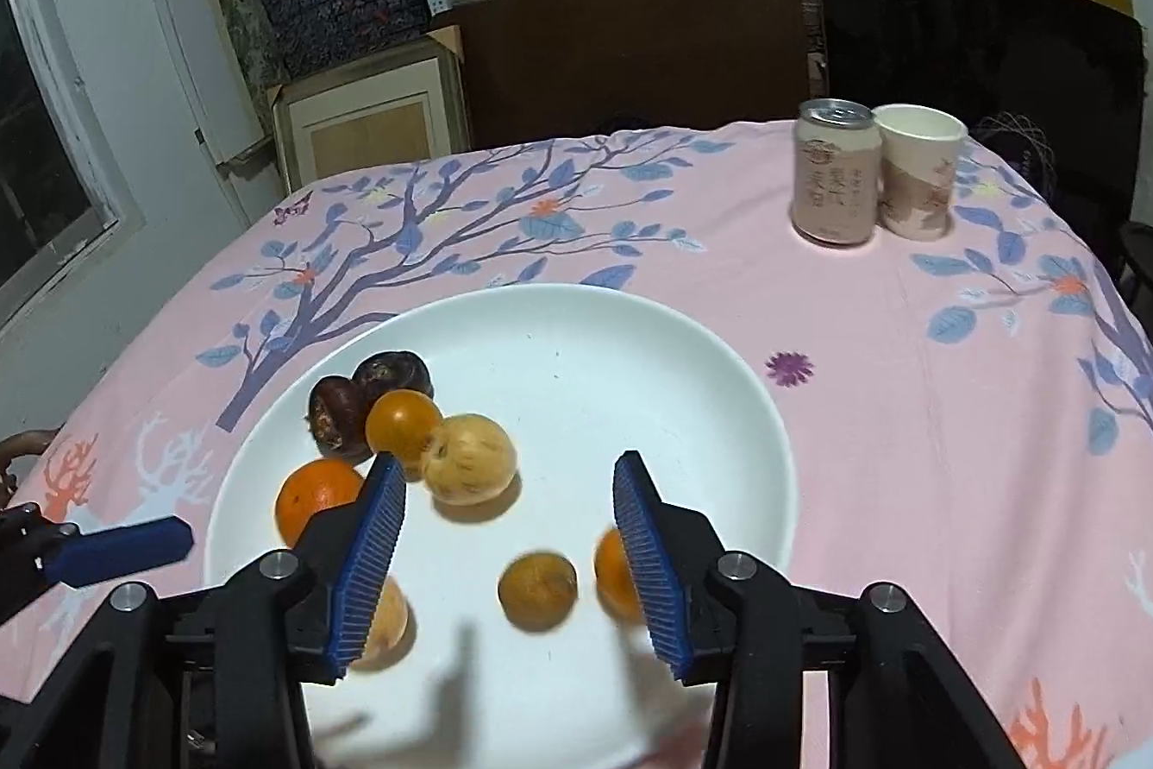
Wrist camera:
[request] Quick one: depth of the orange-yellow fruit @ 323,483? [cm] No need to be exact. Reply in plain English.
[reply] Looking through the camera, the orange-yellow fruit @ 323,483 is about 20 cm away.
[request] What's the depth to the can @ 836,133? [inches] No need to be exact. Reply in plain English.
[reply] The camera is separated from the can @ 836,133 by 11 in.
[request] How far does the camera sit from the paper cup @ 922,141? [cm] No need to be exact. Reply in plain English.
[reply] The paper cup @ 922,141 lies at roughly 25 cm from the camera.
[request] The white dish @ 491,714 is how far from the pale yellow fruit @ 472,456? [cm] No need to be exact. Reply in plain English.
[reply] A string stretched from the pale yellow fruit @ 472,456 to the white dish @ 491,714 would measure 10 cm.
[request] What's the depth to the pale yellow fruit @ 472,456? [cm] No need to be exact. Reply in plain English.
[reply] Seen from the camera, the pale yellow fruit @ 472,456 lies at a depth of 20 cm.
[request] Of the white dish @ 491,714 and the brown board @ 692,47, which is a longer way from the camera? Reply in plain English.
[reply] Seen from the camera, of the white dish @ 491,714 and the brown board @ 692,47 the further one is the brown board.
